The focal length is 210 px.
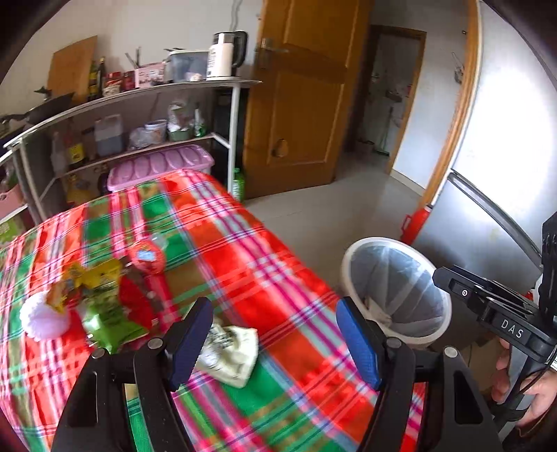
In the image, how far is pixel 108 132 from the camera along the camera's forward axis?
2.378 feet

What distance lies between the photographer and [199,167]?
91.8cm

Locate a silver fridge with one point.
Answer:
(487,195)

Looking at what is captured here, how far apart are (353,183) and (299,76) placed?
113.3 cm

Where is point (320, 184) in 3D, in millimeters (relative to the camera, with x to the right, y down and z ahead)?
(346, -463, 1620)

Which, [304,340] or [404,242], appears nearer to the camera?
[304,340]

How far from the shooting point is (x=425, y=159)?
71.61 inches

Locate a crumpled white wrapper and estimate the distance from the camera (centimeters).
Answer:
[233,351], 17.5 centimeters

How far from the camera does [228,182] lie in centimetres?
109.5

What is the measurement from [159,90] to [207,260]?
2.740 feet

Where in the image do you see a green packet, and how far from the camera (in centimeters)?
[108, 320], 13.4 centimeters

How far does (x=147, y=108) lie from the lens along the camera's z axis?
885 millimetres

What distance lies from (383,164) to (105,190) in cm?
310.7

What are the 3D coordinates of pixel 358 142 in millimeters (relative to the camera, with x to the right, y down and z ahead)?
(1204, -1484, 2721)

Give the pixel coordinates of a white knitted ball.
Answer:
(42, 320)

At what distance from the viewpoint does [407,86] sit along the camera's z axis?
222.6 cm

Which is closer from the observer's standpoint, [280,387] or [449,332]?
[280,387]

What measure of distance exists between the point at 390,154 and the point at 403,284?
3507 mm

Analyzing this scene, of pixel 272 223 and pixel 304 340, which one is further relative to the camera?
pixel 272 223

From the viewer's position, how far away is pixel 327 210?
138.9 cm

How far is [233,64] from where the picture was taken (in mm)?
630

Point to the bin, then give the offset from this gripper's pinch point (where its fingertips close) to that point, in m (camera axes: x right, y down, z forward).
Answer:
(348,264), offset (0.124, 0.002, 0.219)

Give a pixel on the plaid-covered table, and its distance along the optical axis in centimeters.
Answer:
[279,278], 24.8 centimeters
